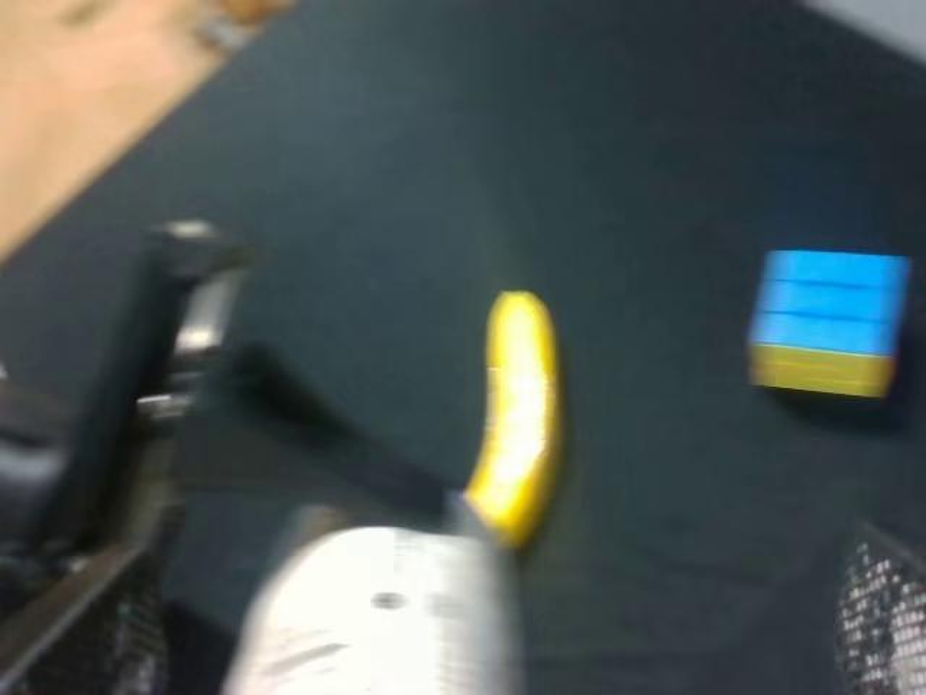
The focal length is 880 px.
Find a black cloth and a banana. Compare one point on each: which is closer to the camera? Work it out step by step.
Black cloth: at (415, 158), depth ≈ 59.0 cm
Banana: at (510, 485), depth ≈ 46.6 cm
Compare the depths: 46.6 < 59.0
Closer: banana
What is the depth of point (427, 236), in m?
0.561
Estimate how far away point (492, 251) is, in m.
0.543
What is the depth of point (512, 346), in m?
0.501
